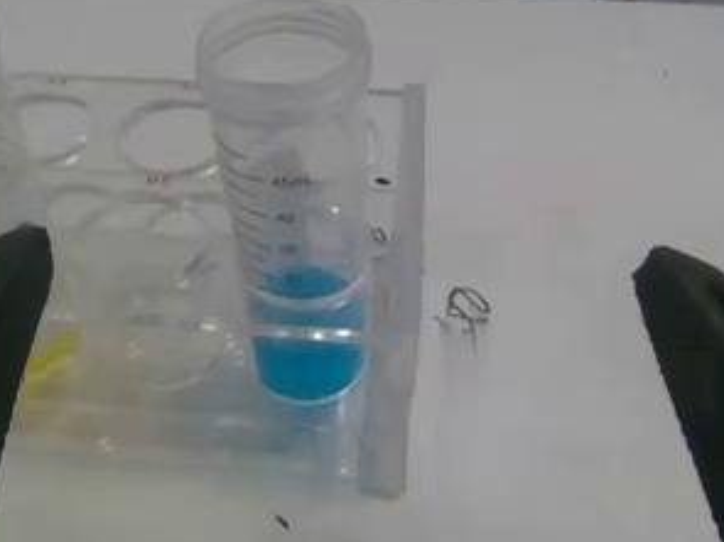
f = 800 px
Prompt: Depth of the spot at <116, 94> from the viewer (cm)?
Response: Looks like 31.6 centimetres.

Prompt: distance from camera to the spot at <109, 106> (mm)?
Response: Its depth is about 311 millimetres.

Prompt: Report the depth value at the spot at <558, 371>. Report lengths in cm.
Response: Somewhere near 24.2 centimetres.

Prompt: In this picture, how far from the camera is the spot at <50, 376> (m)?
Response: It's about 0.221 metres away.

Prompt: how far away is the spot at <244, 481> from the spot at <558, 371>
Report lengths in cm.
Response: It comes to 9.8 centimetres.

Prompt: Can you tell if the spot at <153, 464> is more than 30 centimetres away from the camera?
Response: no

